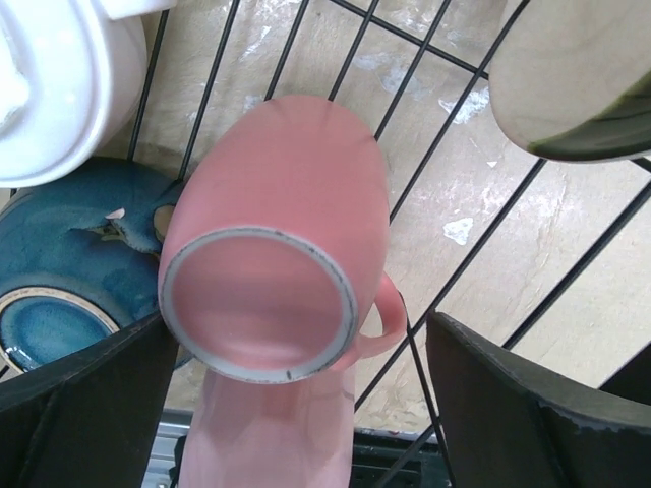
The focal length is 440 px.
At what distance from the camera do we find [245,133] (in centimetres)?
15.2

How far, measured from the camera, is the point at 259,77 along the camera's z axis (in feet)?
0.712

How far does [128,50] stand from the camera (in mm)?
169

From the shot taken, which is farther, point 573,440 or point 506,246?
point 506,246

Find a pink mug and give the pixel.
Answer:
[278, 224]

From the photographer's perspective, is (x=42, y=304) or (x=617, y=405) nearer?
(x=617, y=405)

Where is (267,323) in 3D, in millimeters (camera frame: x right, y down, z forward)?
(-17, 23, 128)

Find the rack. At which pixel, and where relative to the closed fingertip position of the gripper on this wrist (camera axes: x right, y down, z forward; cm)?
(486, 239), offset (10.2, -2.8, 10.8)

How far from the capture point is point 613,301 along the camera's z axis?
0.275 metres

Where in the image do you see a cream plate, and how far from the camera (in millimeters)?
(599, 71), 145 millimeters

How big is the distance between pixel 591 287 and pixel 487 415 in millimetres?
220

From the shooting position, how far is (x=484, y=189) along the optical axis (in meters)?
0.242

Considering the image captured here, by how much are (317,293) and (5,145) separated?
0.135m

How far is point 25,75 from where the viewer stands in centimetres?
14.9

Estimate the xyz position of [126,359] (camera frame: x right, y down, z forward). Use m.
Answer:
(-0.049, 0.029, 0.107)

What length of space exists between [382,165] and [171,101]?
0.118m

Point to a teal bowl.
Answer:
(54, 275)

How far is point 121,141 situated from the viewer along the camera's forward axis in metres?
0.234

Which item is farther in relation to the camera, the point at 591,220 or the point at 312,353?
the point at 591,220

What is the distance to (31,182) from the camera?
6.97 inches

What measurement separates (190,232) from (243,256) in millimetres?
16
